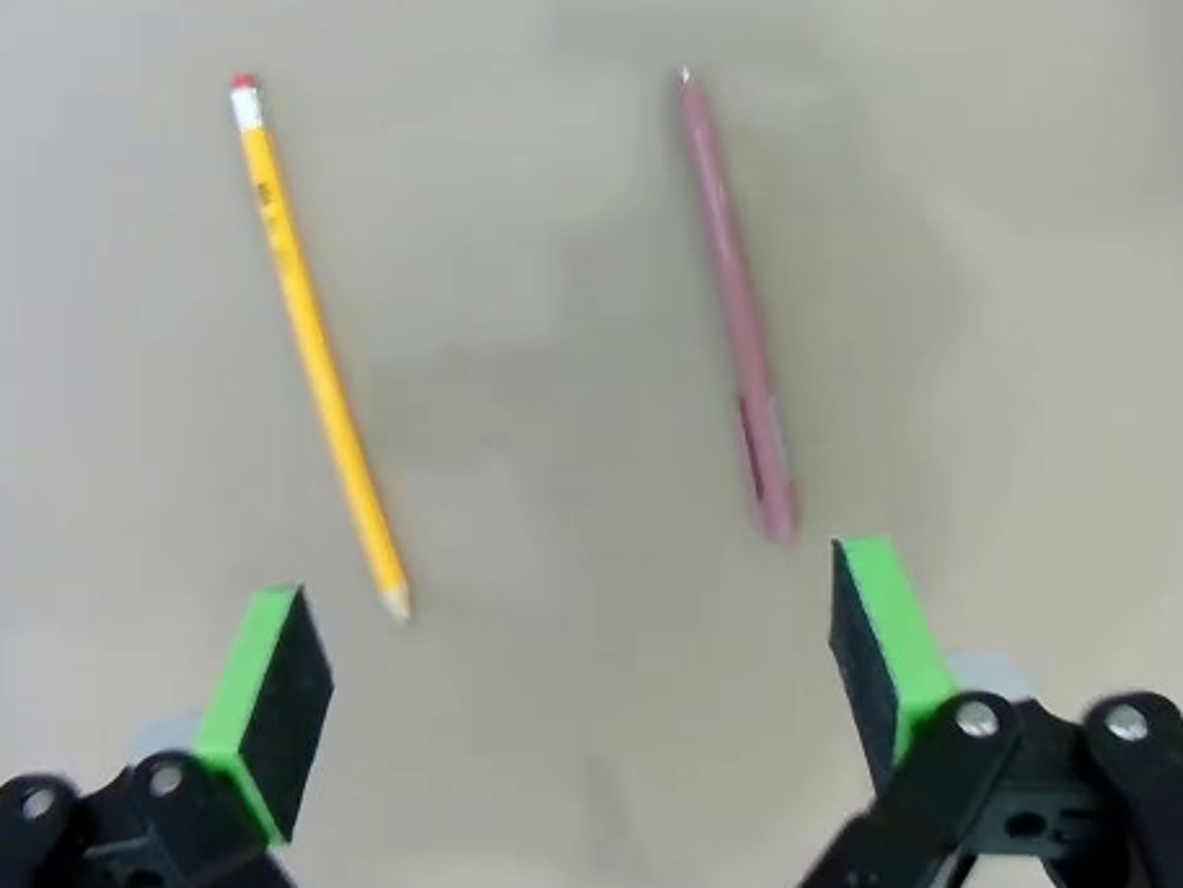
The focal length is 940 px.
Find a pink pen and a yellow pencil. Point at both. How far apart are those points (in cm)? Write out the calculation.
Pink pen: at (757, 405), depth ≈ 27.6 cm
Yellow pencil: at (247, 99), depth ≈ 28.1 cm
Difference in the image plane ≈ 18.4 cm
Depth difference = 28.1 - 27.6 = 0.5 cm
Distance = sqrt(difference in the image plane^2 + depth difference^2) = sqrt(18.4^2 + 0.5^2) = 18.4 cm
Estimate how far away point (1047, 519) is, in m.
0.273
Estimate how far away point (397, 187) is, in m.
0.284
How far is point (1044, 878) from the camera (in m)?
0.292
